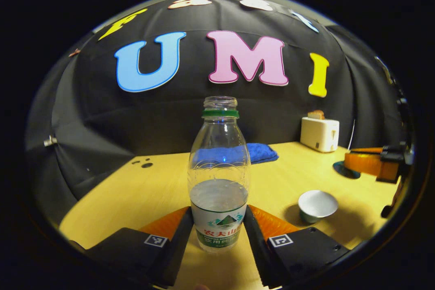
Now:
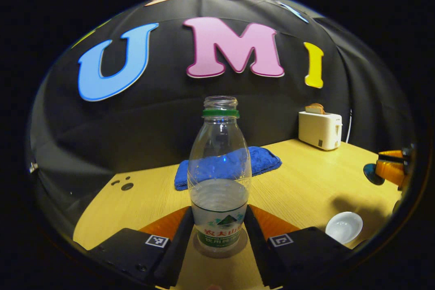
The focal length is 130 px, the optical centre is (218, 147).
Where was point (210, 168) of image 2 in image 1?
moved
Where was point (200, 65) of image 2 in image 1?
[219, 73]
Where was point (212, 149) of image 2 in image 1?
moved
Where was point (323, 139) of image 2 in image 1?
[320, 142]
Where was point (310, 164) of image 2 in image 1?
[303, 161]
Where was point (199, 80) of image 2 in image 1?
[217, 85]
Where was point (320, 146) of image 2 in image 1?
[317, 148]
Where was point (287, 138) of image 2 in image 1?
[289, 140]
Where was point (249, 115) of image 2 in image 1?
[255, 118]
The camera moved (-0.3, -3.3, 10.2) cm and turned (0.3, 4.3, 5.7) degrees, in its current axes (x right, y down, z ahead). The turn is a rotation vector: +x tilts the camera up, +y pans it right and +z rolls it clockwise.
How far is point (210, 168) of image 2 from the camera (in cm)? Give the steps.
Same point in image 1: it moved, so can't triangulate
Depth by eye ≈ 9.6 cm
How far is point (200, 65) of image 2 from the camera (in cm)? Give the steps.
Same point in image 1: (219, 73)
Lens distortion: too large to triangulate
Depth by eye ≈ 32.0 cm
